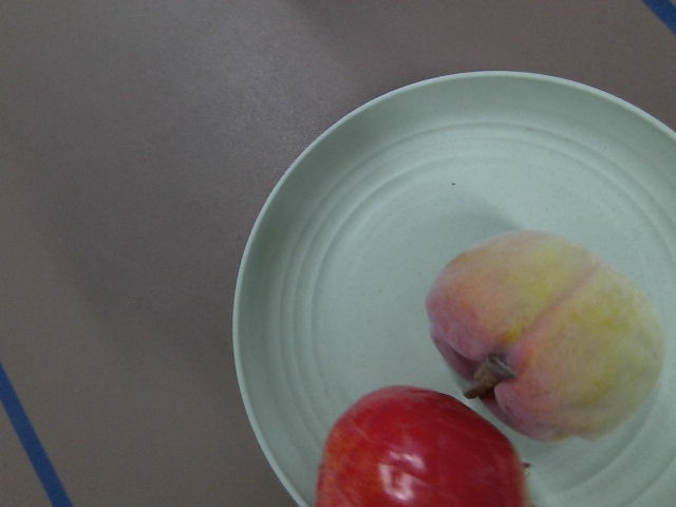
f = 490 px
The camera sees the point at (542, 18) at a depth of 254 millimetres.
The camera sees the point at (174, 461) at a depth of 249 millimetres.
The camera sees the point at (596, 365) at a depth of 151 millimetres.
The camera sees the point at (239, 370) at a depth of 219 millimetres.
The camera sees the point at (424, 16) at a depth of 263 millimetres.
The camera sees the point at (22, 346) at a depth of 269 millimetres.
